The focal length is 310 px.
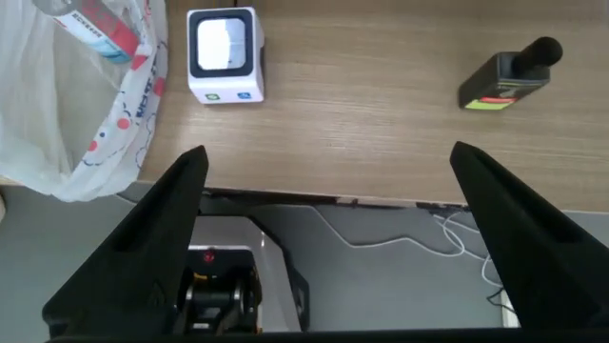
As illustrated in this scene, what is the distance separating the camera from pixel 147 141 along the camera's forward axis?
0.44 meters

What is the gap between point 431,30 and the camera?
0.46 metres

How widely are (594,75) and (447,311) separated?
0.92 meters

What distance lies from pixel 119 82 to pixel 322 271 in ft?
2.96

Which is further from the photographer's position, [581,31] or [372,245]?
[372,245]

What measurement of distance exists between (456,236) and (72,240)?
144.0 centimetres

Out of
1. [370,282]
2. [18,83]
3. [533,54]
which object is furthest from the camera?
[370,282]

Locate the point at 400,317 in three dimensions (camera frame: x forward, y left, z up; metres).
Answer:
(1.106, -0.345, -0.524)

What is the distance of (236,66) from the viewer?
0.40 m

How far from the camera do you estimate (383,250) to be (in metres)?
1.14

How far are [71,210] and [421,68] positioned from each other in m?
1.34

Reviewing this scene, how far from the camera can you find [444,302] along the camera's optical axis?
1.11 metres

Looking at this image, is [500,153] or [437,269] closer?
[500,153]

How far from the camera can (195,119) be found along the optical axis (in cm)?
45.6

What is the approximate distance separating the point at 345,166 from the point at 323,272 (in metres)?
0.79

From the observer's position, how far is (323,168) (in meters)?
0.44

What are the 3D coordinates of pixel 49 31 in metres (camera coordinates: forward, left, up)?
(0.445, 0.367, 0.201)

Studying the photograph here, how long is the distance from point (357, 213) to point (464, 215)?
0.40 meters

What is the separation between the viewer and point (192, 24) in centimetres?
40.6

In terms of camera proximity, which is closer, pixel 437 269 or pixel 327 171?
pixel 327 171

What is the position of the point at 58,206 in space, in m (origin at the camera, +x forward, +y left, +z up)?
(1.199, 0.954, -0.137)

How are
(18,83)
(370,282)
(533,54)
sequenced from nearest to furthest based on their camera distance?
1. (533,54)
2. (18,83)
3. (370,282)

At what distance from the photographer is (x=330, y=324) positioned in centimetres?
110.7
